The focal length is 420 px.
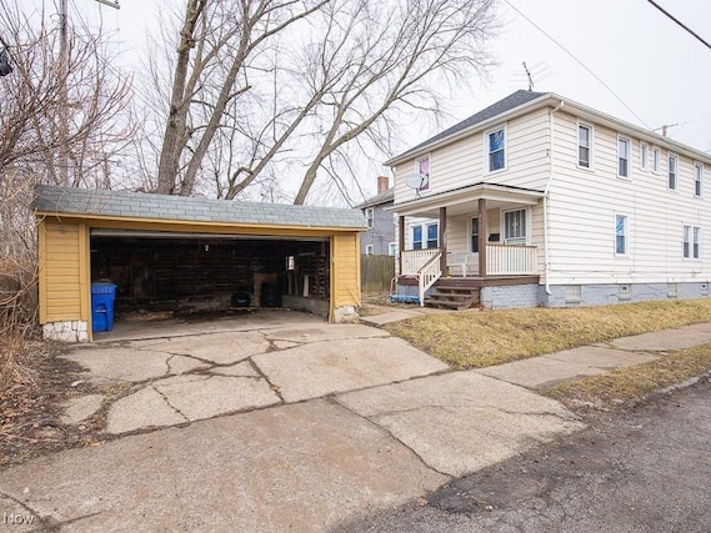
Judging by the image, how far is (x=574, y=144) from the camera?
12.1 m

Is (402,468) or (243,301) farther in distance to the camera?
(243,301)

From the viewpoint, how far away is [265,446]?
3675mm

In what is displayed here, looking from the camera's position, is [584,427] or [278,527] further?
[584,427]

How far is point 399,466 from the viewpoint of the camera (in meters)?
3.36

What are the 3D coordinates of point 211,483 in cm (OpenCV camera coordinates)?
(-104, 158, 304)

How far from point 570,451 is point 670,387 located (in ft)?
9.62

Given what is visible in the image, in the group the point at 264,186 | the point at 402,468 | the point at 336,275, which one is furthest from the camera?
the point at 264,186

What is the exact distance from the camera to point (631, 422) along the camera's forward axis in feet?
14.2

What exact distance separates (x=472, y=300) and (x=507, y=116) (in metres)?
5.82

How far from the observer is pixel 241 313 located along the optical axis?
39.5 feet

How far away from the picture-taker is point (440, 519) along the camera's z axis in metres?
2.64

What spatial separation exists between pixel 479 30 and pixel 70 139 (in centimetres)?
1711

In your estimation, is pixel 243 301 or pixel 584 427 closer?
pixel 584 427

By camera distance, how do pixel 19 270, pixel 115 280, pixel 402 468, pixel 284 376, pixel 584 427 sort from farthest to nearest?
pixel 115 280 > pixel 19 270 > pixel 284 376 > pixel 584 427 > pixel 402 468

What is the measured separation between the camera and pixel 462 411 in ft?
15.1

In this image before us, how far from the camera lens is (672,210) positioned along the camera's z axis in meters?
15.2

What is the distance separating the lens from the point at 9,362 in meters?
5.12

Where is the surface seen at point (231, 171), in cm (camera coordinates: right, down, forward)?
(-577, -444, 1956)

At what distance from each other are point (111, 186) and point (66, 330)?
29.2 ft

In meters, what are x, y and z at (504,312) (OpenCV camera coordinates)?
(3.65, 1.13, 10.11)

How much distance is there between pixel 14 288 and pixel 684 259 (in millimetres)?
20438

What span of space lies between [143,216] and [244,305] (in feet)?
22.6
